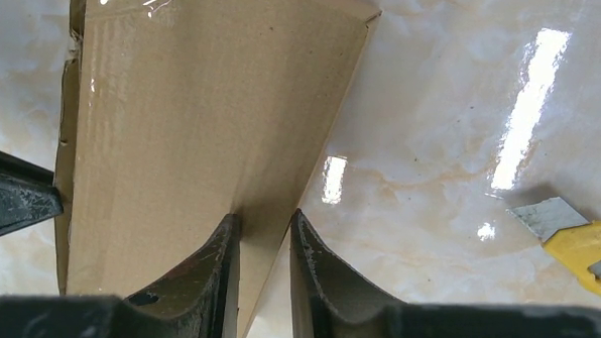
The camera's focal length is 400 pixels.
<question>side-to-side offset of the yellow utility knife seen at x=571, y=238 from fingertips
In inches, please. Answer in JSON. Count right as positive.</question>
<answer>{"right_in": 4.7}</answer>
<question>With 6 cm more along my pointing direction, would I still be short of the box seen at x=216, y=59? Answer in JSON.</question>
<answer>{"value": false}</answer>
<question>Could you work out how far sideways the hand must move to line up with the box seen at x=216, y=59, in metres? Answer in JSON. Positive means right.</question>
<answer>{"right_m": -0.016}</answer>
